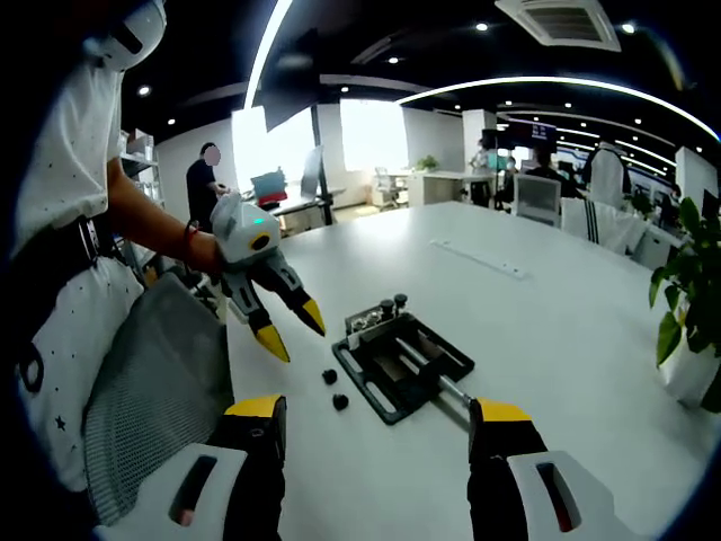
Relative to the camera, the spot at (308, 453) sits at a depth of 200 millimetres.
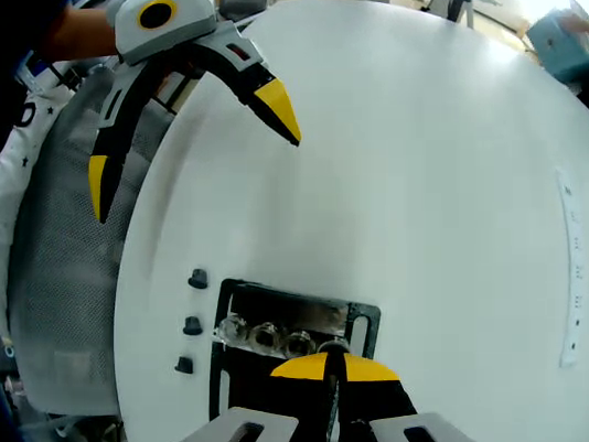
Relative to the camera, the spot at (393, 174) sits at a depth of 210 millimetres.
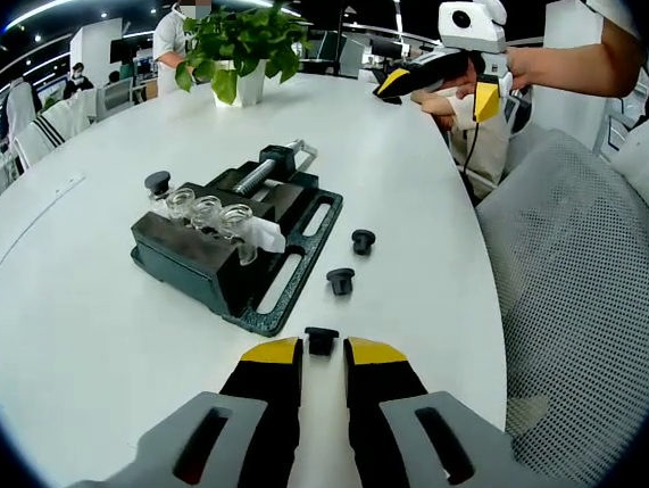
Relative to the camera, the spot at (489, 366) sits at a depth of 122 millimetres.
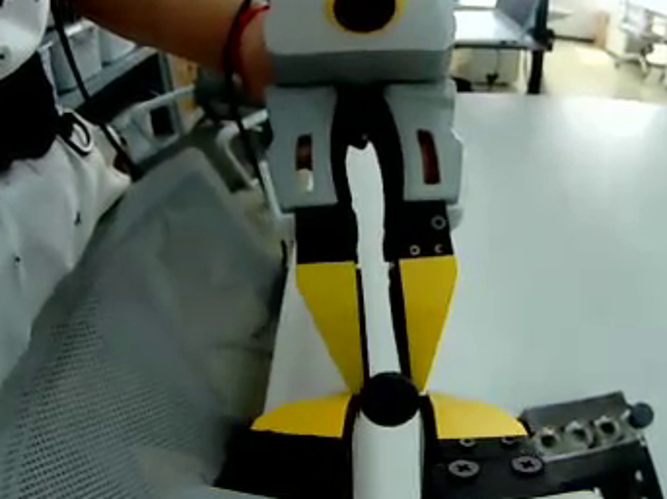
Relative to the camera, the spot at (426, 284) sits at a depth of 138 millimetres.
